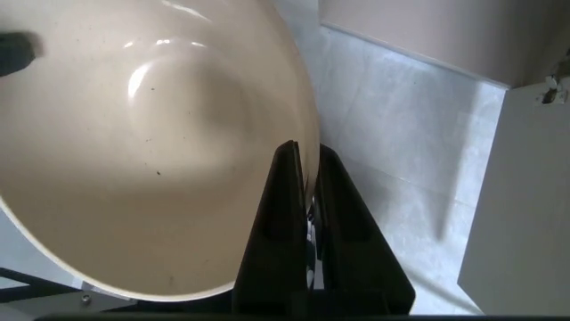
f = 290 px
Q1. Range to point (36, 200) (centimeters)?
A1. about 13.3cm

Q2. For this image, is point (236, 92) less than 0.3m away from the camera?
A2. yes

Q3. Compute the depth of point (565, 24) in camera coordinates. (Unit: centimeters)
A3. about 48.0cm

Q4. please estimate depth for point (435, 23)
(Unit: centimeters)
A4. about 54.8cm

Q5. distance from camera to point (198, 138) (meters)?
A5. about 0.168m

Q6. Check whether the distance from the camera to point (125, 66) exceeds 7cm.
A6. yes

